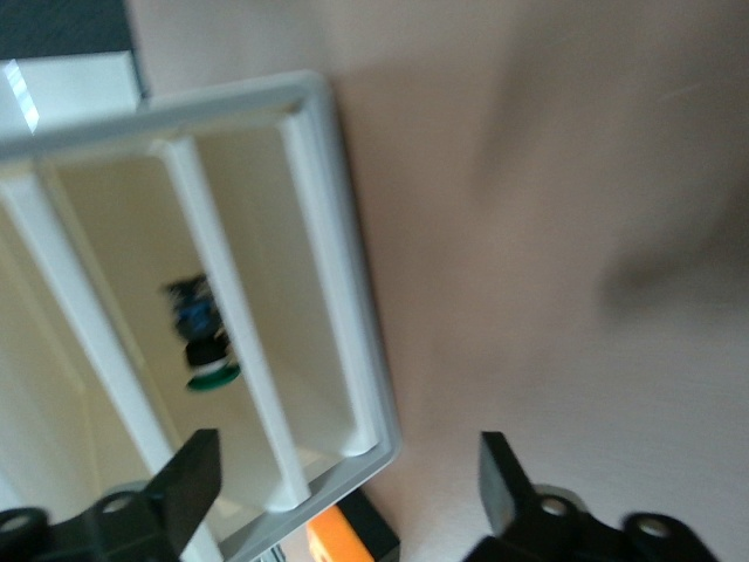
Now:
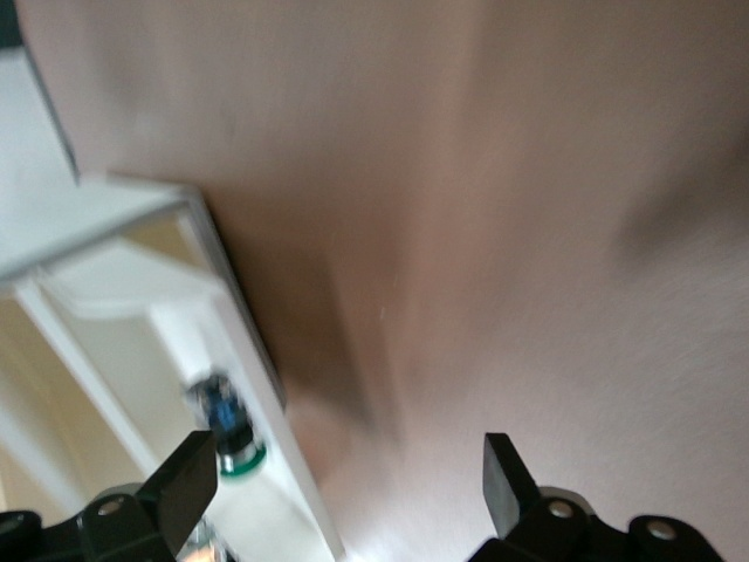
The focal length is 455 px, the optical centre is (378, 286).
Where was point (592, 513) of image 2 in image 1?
on the gripper
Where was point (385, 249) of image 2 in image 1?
out of view
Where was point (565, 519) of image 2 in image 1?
on the gripper
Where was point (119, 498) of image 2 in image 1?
on the gripper
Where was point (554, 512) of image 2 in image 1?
on the gripper
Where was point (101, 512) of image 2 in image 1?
on the gripper
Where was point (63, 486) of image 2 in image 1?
hidden
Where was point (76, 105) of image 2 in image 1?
[164, 21]
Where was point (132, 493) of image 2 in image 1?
on the gripper
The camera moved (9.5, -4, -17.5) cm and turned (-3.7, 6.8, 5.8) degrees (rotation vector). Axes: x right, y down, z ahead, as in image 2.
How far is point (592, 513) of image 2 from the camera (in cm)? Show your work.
Same point in image 1: it moves with the camera, so can't triangulate
Depth by eye: about 10.4 cm
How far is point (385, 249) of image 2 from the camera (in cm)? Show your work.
Same point in image 1: out of view, so can't triangulate
Depth by eye: about 26.7 cm
